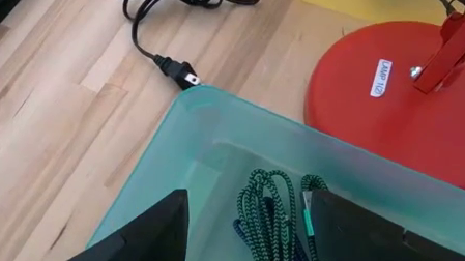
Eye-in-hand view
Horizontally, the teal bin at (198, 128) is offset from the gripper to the left.
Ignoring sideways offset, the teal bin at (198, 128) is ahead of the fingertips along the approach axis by 14.5cm.
